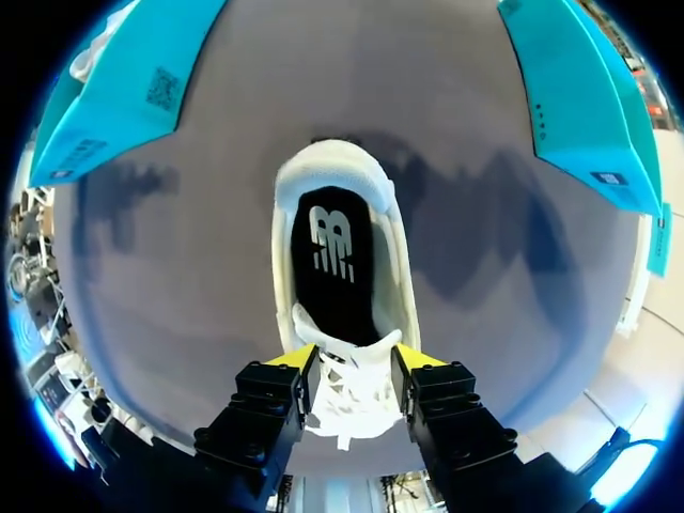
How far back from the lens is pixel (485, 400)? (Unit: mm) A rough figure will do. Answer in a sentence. The camera is 281 millimeters from pixel (485, 400).
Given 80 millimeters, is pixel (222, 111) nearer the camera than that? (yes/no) No
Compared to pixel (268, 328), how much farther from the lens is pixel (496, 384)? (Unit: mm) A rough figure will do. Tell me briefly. 57 millimeters, approximately.
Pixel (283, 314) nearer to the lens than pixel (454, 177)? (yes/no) Yes
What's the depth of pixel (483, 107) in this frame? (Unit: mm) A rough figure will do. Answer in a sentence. I'd estimate 168 millimeters.
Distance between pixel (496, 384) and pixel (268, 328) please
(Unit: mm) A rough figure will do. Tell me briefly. About 344 millimeters apart.
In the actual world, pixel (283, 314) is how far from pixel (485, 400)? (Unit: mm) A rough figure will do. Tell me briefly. Somewhere around 365 millimeters.
